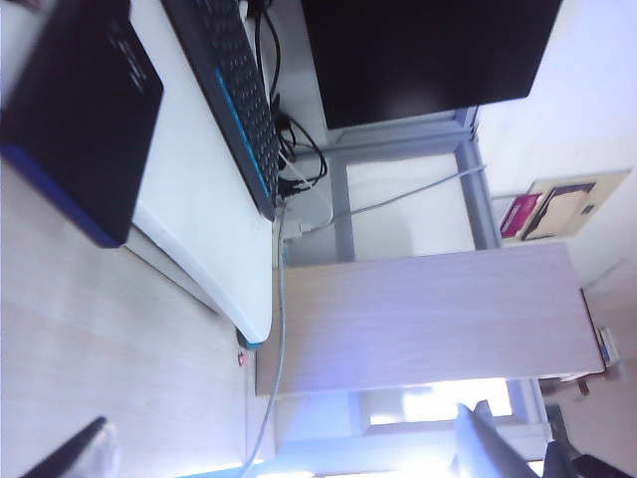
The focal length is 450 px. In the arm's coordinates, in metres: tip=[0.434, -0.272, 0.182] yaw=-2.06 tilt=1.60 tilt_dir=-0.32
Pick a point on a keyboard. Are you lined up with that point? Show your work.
Keyboard: at (206, 25)
Spot straight below the gripper: left of the picture
Offset right in the picture ≈ -0.125 m (as if seen from straight overhead; perspective puts the point's pixel right of the landing spot)
Offset up in the picture ≈ 0.321 m
Picture right, in the arm's axes = (cos(yaw), sin(yaw)) = (cos(-2.06), sin(-2.06)) = (-0.470, -0.883)
Picture up, in the arm's axes = (-sin(yaw), cos(yaw)) = (0.883, -0.470)
Move = offset right * picture right + offset up * picture up = -0.125 * (-0.470, -0.883) + 0.321 * (0.883, -0.470) = (0.342, -0.040) m
Target = tip + move = (0.434, -0.272) + (0.342, -0.040) = (0.776, -0.312) m
Distance to move = sqrt(0.342^2 + (-0.040)^2) = 0.344 m
Lined up (within 0.02 m)? 0.344 >= 0.02, so no
